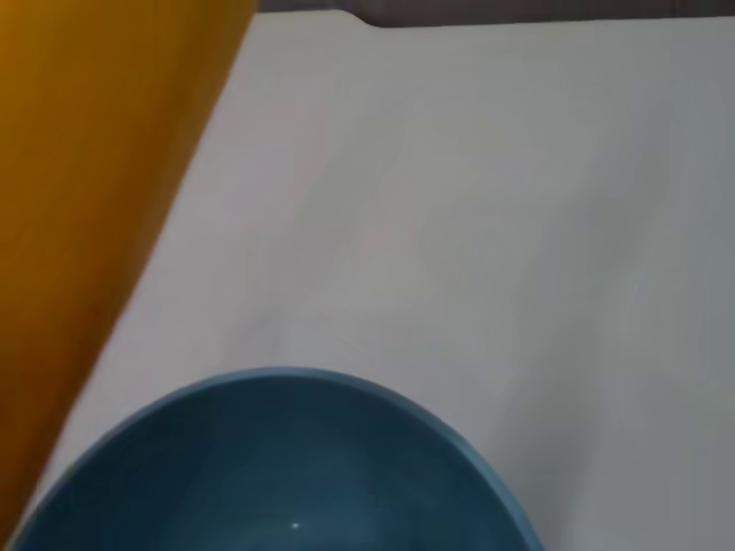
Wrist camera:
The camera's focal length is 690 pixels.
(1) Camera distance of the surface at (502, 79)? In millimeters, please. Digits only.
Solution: 415
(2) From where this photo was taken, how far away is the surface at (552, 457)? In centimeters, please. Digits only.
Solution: 27.4
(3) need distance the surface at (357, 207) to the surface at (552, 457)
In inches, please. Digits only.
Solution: 7.1
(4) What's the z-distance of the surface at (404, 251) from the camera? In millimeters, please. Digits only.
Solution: 361
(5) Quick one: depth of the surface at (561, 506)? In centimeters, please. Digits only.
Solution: 26.3
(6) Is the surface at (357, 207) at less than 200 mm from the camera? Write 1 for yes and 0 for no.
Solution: 0
